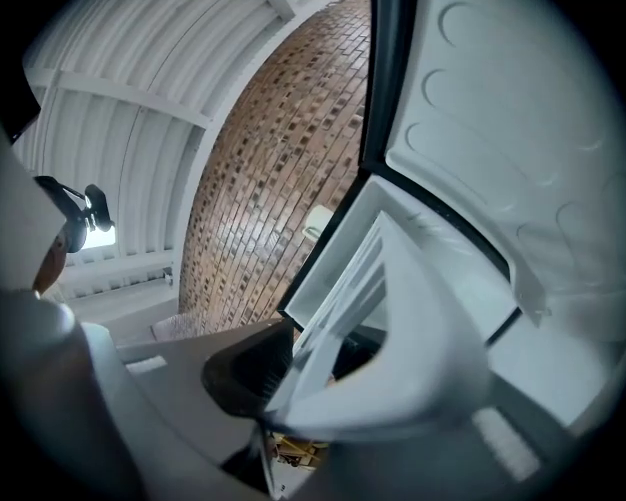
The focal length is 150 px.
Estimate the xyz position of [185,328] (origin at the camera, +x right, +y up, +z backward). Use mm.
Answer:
(-1734, -1067, -1561)

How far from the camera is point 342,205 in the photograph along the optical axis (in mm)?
276

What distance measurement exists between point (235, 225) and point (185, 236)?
0.782 m

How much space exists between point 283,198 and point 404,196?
605 mm

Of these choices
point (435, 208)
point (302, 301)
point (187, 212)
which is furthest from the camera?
point (187, 212)

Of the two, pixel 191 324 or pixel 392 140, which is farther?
pixel 191 324

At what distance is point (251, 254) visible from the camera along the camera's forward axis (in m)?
0.855

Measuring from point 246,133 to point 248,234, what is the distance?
0.654 metres

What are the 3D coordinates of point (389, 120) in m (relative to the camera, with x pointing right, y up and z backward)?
(0.085, 0.144, -0.125)

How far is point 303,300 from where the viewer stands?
16.08 inches

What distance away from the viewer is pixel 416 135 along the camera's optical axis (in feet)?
0.400

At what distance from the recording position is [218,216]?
36.90 inches

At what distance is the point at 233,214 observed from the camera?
2.869ft

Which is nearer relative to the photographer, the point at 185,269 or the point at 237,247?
the point at 237,247

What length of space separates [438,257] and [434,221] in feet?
0.706

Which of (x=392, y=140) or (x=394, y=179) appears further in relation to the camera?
(x=394, y=179)

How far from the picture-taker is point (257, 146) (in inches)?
29.41

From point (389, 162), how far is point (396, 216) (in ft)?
0.939

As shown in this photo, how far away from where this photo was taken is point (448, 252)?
1.128 ft

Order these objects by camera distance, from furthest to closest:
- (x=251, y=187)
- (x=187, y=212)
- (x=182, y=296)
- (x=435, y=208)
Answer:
(x=182, y=296) > (x=187, y=212) > (x=251, y=187) > (x=435, y=208)

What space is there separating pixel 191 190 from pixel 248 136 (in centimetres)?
75.9

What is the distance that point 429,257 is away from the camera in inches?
15.08

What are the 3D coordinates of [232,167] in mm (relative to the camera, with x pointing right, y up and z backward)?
(-522, 538, -838)
